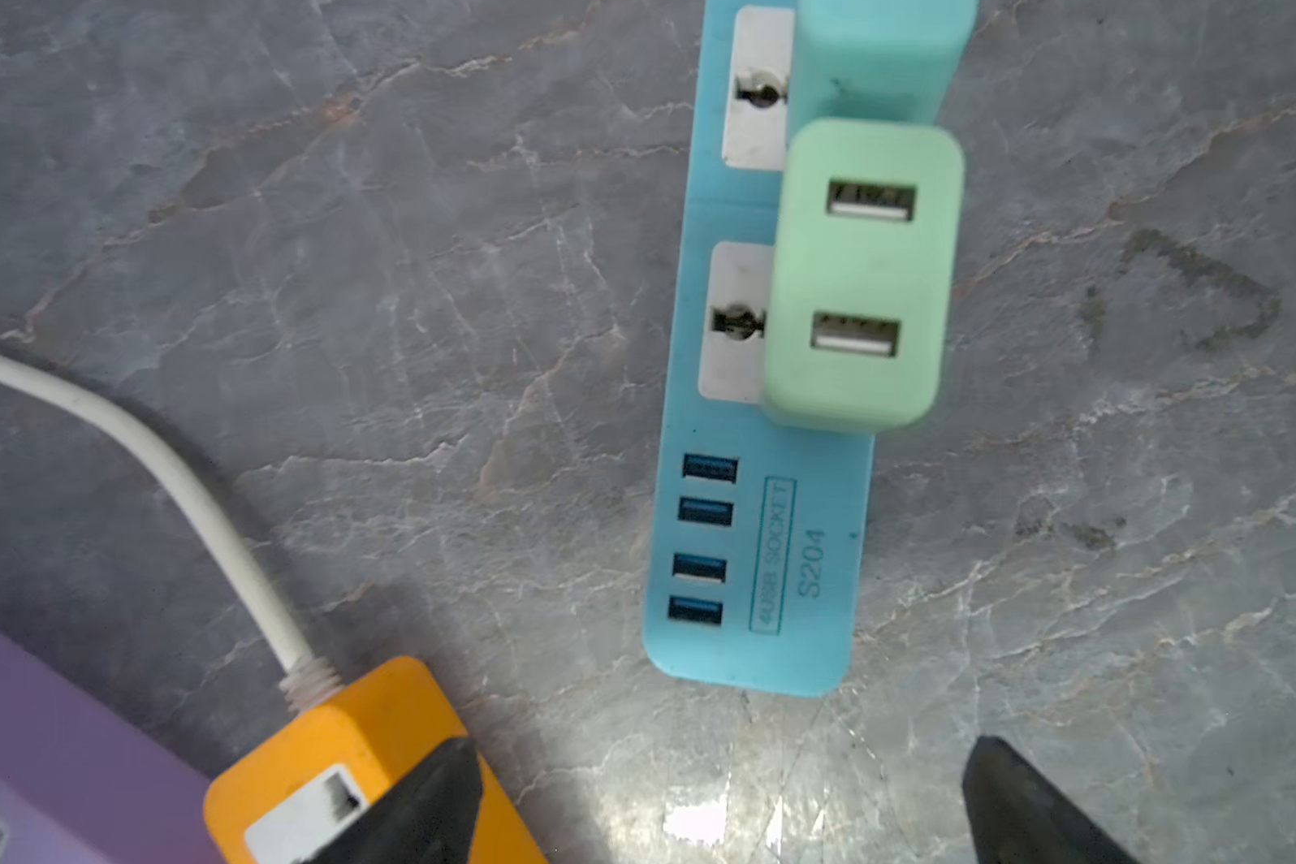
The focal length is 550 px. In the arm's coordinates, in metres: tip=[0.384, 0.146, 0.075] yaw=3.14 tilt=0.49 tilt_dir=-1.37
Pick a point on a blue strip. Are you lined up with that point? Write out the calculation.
Blue strip: pixel (764, 569)
Where the gripper would land: (729, 691)
Offset right in the picture: about 0.009 m
Offset up in the picture: about 0.027 m
Picture right, in the arm's axes = (cos(yaw), sin(yaw)) = (cos(3.14), sin(3.14)) = (-1.000, 0.002)
Picture up, in the arm's axes = (-sin(yaw), cos(yaw)) = (-0.002, -1.000)
Move = offset right * picture right + offset up * picture up = 0.009 * (-1.000, 0.002) + 0.027 * (-0.002, -1.000) = (-0.009, -0.027) m
Target = tip + move = (0.384, 0.146) + (-0.009, -0.027) = (0.375, 0.119) m
Length of the move = sqrt((-0.009)^2 + (-0.027)^2) = 0.028 m
Lined up (within 0.02 m)? 0.028 >= 0.02, so no
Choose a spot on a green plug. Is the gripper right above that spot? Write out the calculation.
Green plug: pixel (860, 274)
Where the gripper would land: (729, 691)
Offset right in the picture: about 0.024 m
Offset up in the picture: about 0.075 m
Picture right, in the arm's axes = (cos(yaw), sin(yaw)) = (cos(3.14), sin(3.14)) = (-1.000, 0.002)
Picture up, in the arm's axes = (-sin(yaw), cos(yaw)) = (-0.002, -1.000)
Move = offset right * picture right + offset up * picture up = 0.024 * (-1.000, 0.002) + 0.075 * (-0.002, -1.000) = (-0.024, -0.075) m
Target = tip + move = (0.384, 0.146) + (-0.024, -0.075) = (0.360, 0.071) m
Length of the move = sqrt((-0.024)^2 + (-0.075)^2) = 0.079 m
Lined up (within 0.02 m)? 0.079 >= 0.02, so no
